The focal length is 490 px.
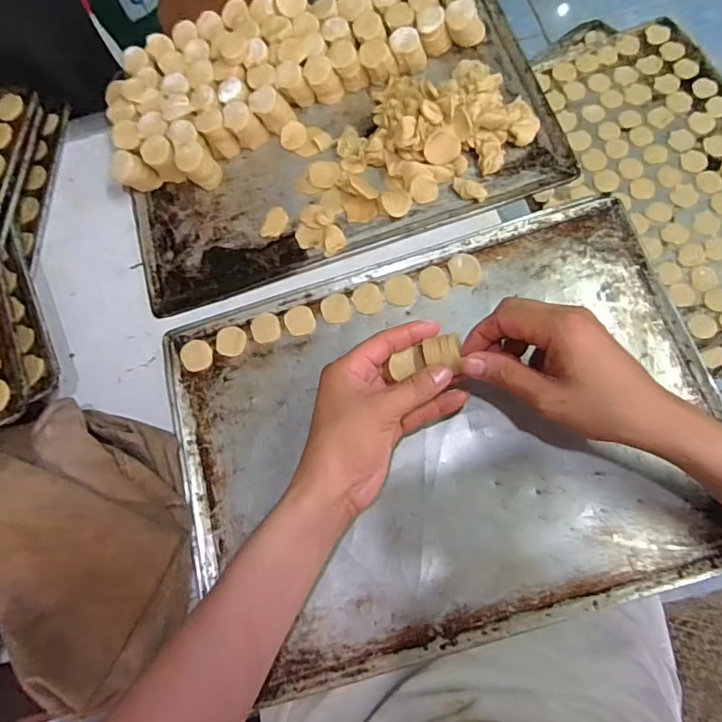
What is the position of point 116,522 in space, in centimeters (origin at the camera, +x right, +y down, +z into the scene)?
(-20.6, 13.7, 42.1)

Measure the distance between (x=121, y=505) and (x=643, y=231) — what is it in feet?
2.107

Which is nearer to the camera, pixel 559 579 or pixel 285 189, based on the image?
pixel 559 579

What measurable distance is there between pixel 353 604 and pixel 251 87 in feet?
1.694

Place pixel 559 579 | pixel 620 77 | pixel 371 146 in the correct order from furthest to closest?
1. pixel 620 77
2. pixel 371 146
3. pixel 559 579

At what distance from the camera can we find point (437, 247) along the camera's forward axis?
0.471 m

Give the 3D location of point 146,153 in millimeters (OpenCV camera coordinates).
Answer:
(-222, -215, 516)

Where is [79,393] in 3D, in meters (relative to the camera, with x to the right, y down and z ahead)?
(-0.276, 0.032, 0.493)

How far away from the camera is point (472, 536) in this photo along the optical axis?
0.393 metres

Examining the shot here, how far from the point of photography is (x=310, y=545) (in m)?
0.325

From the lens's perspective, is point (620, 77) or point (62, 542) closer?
point (62, 542)

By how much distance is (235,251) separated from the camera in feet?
1.685

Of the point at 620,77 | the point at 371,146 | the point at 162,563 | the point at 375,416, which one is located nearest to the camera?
the point at 375,416

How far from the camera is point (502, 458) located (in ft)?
1.335

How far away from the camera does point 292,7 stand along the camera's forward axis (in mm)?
527

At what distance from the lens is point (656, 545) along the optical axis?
369 millimetres

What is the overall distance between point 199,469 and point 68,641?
0.535 feet

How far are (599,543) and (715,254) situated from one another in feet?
1.350

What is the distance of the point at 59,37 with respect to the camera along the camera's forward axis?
635 millimetres

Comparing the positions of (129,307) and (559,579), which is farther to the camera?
(129,307)

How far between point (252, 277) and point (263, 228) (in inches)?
2.23

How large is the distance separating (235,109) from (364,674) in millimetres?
540

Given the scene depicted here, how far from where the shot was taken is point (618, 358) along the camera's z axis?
0.301 meters
